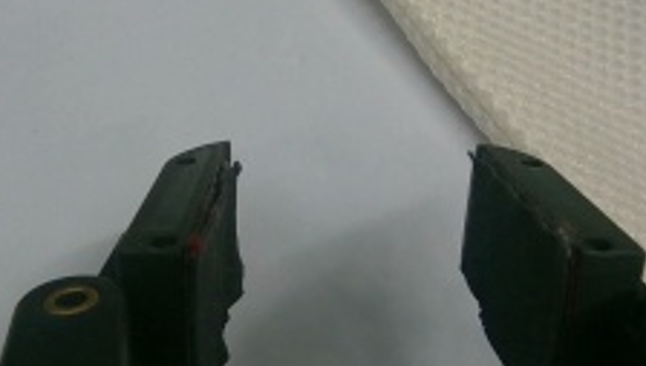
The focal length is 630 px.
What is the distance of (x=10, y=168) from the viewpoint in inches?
5.09

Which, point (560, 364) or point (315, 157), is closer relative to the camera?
point (560, 364)

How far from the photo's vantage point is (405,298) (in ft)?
0.401

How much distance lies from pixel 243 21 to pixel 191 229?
10.1 centimetres

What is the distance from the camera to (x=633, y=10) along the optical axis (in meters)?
0.167

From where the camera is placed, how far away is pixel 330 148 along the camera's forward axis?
0.465 ft

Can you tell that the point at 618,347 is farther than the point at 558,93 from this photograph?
No

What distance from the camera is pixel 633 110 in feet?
0.499

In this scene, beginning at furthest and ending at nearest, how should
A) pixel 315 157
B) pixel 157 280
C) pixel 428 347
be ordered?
pixel 315 157, pixel 428 347, pixel 157 280

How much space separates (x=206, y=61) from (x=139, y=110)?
22 millimetres

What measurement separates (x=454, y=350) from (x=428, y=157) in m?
0.045

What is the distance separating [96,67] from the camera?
0.487 feet

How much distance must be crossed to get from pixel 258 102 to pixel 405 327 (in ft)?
0.205

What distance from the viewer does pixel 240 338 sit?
114 millimetres

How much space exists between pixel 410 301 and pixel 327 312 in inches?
0.65

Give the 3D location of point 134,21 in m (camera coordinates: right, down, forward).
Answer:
(-0.049, -0.042, 0.159)

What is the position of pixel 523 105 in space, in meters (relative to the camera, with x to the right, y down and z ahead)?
(0.047, -0.018, 0.149)

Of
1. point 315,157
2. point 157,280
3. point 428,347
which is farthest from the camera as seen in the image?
point 315,157

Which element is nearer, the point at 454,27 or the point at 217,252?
the point at 217,252

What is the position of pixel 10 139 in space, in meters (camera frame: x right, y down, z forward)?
(-0.069, -0.009, 0.133)

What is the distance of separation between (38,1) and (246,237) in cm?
9.0

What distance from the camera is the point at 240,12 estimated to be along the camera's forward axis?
0.541 ft

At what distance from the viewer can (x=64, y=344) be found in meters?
0.061
